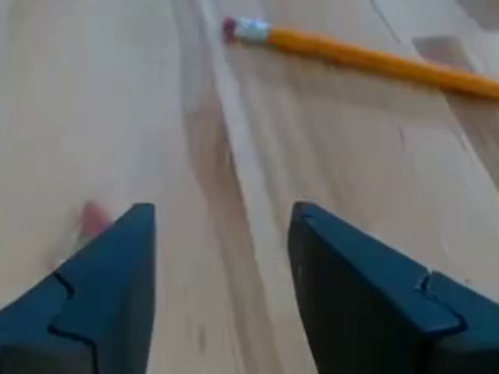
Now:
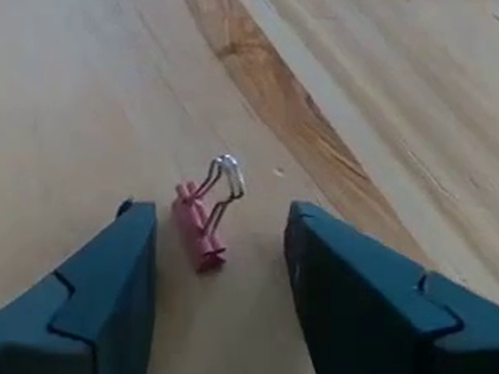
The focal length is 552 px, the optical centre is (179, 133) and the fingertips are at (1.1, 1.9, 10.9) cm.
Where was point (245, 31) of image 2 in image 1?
[211, 107]
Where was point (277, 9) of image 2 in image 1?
[240, 96]
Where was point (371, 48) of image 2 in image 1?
[294, 135]
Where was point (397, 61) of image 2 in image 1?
[308, 148]
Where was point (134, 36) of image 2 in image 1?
[139, 97]
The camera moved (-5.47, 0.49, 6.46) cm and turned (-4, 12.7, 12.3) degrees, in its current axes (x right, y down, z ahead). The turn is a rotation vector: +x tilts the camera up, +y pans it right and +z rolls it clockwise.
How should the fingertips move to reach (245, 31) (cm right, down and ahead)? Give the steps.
In image 1: (211, 107)
Lens distortion: small
Without the rotation = (211, 107) rotated by (4, -12.7, -12.3) degrees = (78, 75)
Parallax in x = 78 - 245 = -167 px
Pixels from centre = 78 - 179 = -101 px
Depth = (focal length × move right - pixels from centre × move ahead) / parallax = (552 × (-5.47) - (-101) × 6.46) / (-167) = (-3019.44 - (-652.46)) / (-167) = -2366.98 / (-167) = 14.2 cm
Right of the camera = (x - centre x) × depth / focal length = (245 - 179) × 14.2 / 552 = 1.7 cm
Down from the camera = (y - centre y) × depth / focal length = (31 - 133) × 14.2 / 552 = -2.6 cm
Offset = (right, down, depth) - fingertips = (1.7, -2.6, 14.2) - (1.1, 1.9, 10.9) = (0.6, -4.5, 3.3) cm
Between the fingers? no
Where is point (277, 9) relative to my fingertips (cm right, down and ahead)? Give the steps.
In image 1: (240, 96)
Lens distortion: small
Without the rotation = (240, 96) rotated by (4, -12.7, -12.3) degrees = (104, 58)
Parallax in x = 104 - 277 = -173 px
Pixels from centre = 104 - 179 = -75 px
Depth = (focal length × move right - pixels from centre × move ahead) / parallax = (552 × (-5.47) - (-75) × 6.46) / (-173) = (-3019.44 - (-484.5)) / (-173) = -2534.94 / (-173) = 14.7 cm
Right of the camera = (x - centre x) × depth / focal length = (277 - 179) × 14.7 / 552 = 2.6 cm
Down from the camera = (y - centre y) × depth / focal length = (9 - 133) × 14.7 / 552 = -3.3 cm
Offset = (right, down, depth) - fingertips = (2.6, -3.3, 14.7) - (1.1, 1.9, 10.9) = (1.5, -5.2, 3.8) cm
Between the fingers? no
